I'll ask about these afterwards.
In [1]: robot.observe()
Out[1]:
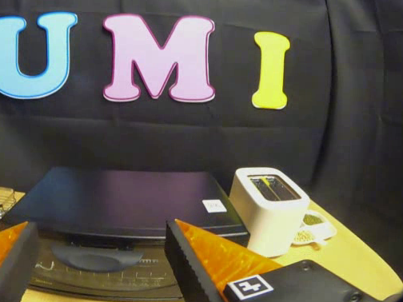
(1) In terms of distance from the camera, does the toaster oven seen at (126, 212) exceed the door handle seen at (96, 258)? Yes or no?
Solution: Yes
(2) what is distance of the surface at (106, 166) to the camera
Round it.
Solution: About 31 in
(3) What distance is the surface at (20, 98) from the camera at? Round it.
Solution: About 25 in
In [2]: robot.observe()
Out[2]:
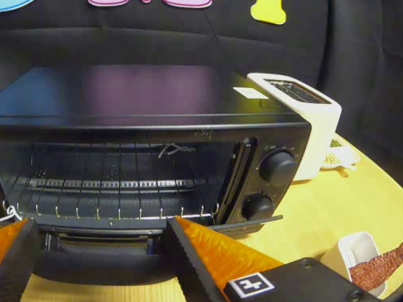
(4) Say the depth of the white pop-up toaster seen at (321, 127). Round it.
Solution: About 17 in
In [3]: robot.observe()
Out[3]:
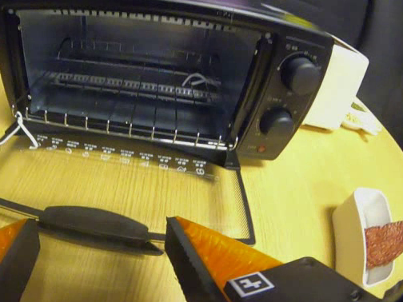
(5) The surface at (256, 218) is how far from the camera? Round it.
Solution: About 11 in
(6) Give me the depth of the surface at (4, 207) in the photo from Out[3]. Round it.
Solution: About 7 in
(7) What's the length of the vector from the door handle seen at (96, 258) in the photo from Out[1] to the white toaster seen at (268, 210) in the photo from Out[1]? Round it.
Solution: About 13 in
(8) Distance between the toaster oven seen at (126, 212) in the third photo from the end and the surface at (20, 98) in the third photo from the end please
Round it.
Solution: About 24 in
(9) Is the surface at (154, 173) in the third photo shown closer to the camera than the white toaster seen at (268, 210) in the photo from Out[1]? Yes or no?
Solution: Yes
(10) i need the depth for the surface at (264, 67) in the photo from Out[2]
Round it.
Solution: About 34 in
